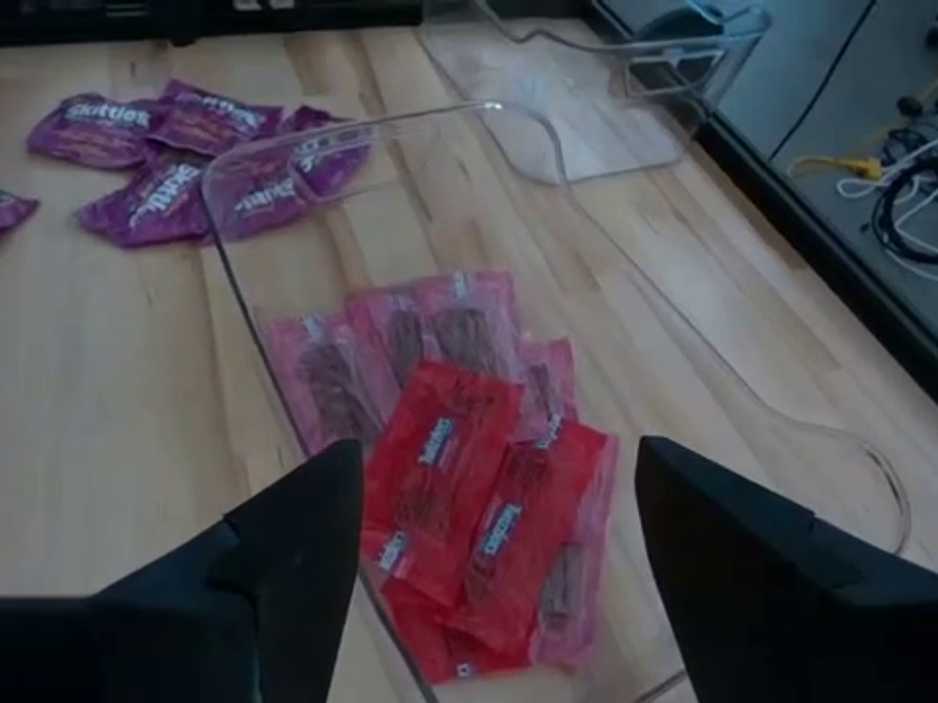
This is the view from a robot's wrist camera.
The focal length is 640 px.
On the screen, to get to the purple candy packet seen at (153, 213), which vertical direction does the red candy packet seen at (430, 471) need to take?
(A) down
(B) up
B
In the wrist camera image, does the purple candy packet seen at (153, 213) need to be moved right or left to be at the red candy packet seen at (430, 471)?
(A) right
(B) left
A
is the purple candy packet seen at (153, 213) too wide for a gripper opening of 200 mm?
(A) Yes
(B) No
B
